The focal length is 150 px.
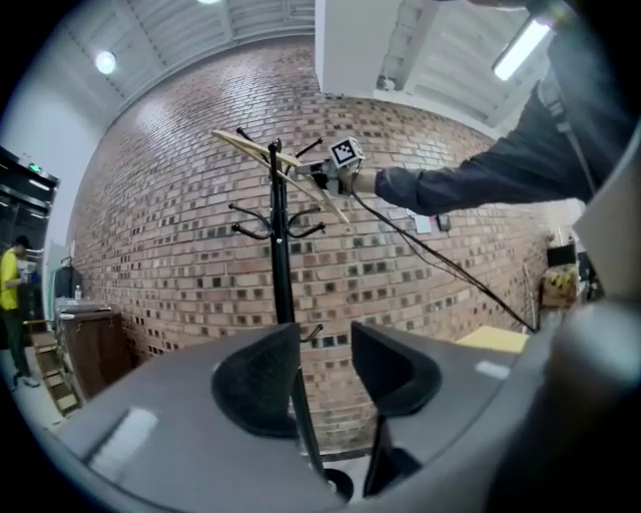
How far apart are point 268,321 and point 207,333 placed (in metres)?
0.342

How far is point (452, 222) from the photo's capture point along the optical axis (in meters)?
0.697

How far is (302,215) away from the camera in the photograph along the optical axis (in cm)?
66.8

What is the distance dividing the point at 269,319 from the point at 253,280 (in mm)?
186

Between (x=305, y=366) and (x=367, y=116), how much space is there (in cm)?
147.4

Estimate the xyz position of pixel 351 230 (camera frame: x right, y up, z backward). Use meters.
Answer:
(0.130, 0.103, -0.668)

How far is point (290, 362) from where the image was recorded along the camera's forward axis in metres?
0.081

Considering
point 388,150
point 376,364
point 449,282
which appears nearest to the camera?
point 376,364

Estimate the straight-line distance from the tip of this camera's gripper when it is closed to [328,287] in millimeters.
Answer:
531

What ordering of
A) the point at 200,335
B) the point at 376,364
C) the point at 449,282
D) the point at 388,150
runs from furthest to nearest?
1. the point at 388,150
2. the point at 449,282
3. the point at 200,335
4. the point at 376,364

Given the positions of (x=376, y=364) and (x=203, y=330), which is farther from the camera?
(x=203, y=330)

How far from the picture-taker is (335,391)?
22.39 inches

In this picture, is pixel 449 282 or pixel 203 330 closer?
pixel 203 330

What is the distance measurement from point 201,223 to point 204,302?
0.393m

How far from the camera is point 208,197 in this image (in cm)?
66.4

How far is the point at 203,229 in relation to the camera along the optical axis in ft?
2.110

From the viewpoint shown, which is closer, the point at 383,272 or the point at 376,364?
the point at 376,364

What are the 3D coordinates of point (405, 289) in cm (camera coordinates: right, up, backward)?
(38.8, -16.6, -64.4)

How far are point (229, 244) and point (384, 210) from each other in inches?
29.64

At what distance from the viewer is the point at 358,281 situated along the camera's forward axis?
0.642 metres

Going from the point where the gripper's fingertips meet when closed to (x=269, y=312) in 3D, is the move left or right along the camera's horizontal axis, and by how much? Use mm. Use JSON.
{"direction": "left", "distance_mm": 235}

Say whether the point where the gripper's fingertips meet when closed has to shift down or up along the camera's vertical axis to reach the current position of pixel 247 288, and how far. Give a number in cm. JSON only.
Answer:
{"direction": "down", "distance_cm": 10.0}

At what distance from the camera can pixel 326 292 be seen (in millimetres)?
630

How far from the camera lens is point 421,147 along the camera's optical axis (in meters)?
0.756

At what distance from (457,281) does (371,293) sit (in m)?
0.525

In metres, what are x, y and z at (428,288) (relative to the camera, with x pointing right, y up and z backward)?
(0.524, -0.171, -0.648)

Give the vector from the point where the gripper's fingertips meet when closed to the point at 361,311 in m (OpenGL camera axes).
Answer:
(0.162, -0.199, -0.516)
